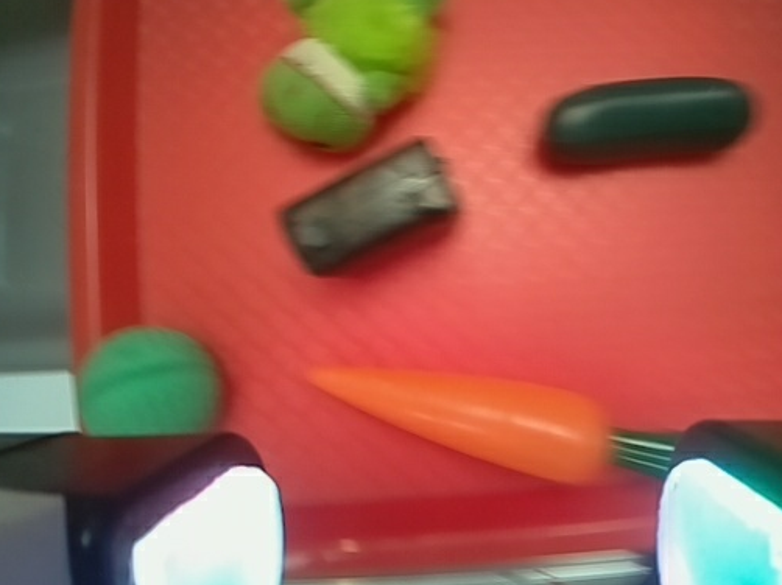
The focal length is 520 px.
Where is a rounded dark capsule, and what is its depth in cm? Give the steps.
Position in the image: (647, 120)
Opposite edges: (542, 129), (753, 111)
Size in the image = sqrt((753 - 542)^2 + (129 - 111)^2) = 212 px
Physical size ≈ 7.2 cm
Depth = focal length * physical size / size in the image = 520 * 7.2 / 212 = 17.7 cm
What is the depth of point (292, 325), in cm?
18.6
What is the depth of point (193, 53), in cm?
18.9
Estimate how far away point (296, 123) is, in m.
0.168
